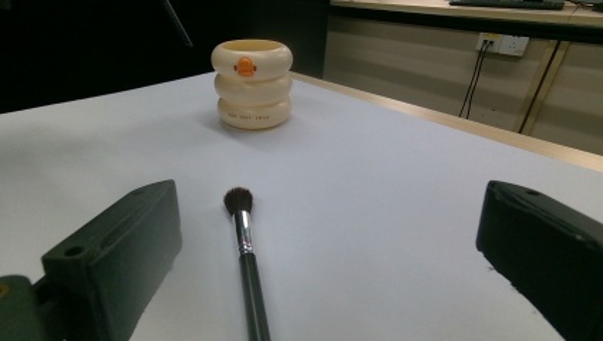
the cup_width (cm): 10
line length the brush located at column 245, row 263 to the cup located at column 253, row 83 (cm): 23
